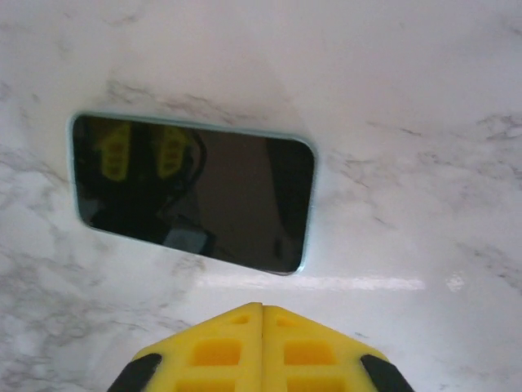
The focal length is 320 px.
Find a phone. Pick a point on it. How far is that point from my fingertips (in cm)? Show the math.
Where the fingertips would meet: at (262, 322), depth ≈ 9.3 cm
Phone: at (216, 192), depth ≈ 17.3 cm
Ahead = object depth − fingertip depth = 17.3 − 9.3 = 8.0 cm
Right of the fingertips ≈ -2.4 cm
Down from the fingertips ≈ -3.9 cm
Total distance = √(ahead² + right² + down²) = √(8.0² + (-2.4)² + (-3.9)²) = 9.2 cm
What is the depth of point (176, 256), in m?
0.202
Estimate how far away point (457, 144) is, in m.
0.146
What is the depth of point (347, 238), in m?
0.170
